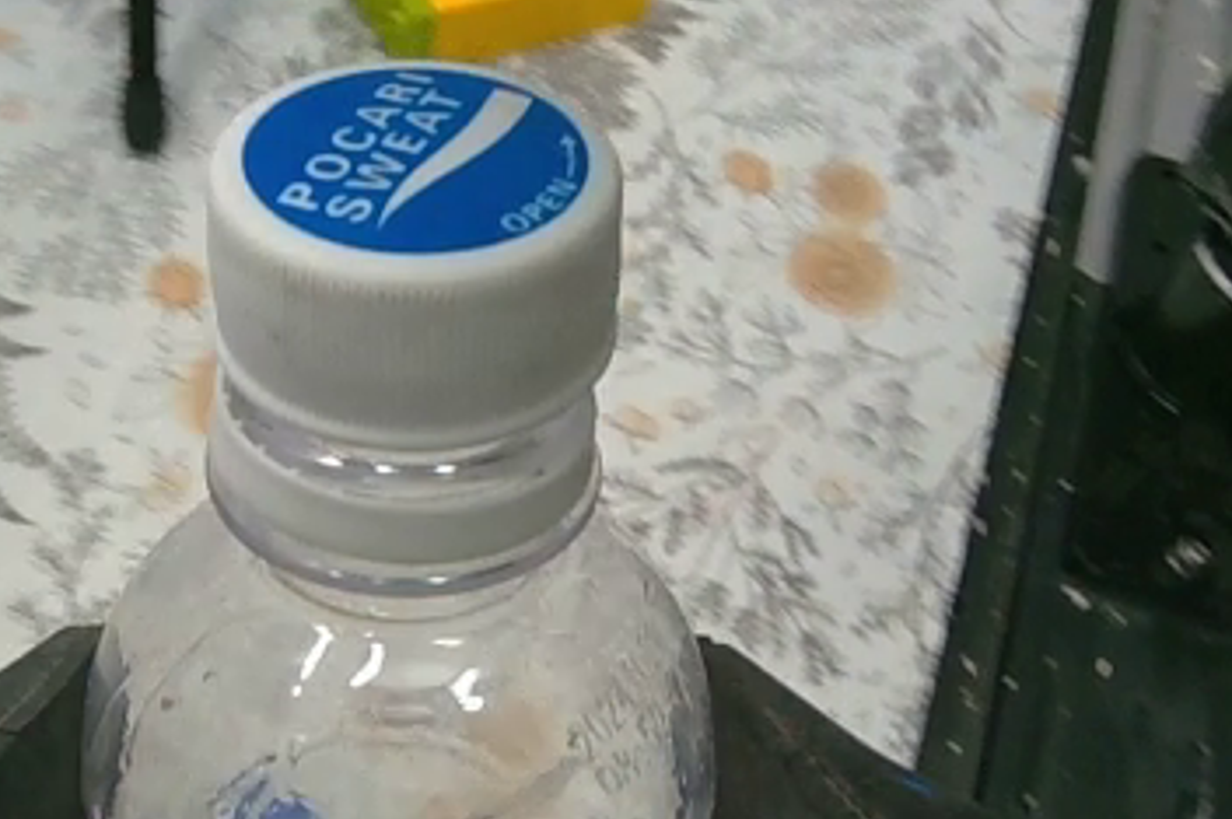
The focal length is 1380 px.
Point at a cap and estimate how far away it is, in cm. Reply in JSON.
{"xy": [414, 218], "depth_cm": 9.1}
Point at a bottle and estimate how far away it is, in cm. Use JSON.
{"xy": [397, 750], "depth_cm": 10.9}
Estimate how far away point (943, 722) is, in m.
0.417
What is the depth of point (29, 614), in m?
0.415
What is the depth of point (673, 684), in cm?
12.3
